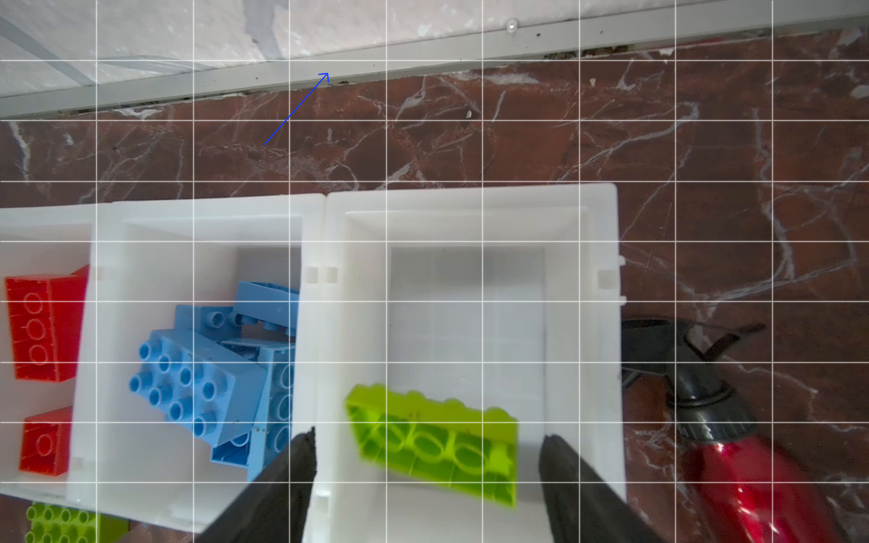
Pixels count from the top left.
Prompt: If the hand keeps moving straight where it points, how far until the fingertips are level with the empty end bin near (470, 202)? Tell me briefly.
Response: 63 millimeters.

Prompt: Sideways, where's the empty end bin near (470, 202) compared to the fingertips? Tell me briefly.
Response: Estimate: 21 millimeters right.

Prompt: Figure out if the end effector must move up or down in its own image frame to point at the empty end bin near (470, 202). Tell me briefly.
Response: The answer is up.

